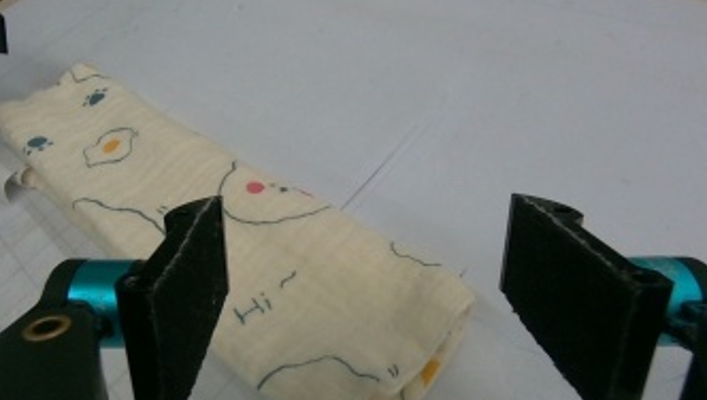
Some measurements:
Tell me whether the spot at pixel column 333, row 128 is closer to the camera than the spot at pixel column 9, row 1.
Yep.
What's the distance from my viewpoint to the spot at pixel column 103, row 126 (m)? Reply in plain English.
It's 0.246 meters away.
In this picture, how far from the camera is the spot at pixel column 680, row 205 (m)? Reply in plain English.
Somewhere near 0.178 meters.
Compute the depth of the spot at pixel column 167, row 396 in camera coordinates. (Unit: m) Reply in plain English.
0.067 meters from the camera.
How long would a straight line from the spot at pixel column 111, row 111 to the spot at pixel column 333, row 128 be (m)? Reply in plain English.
Looks like 0.128 meters.
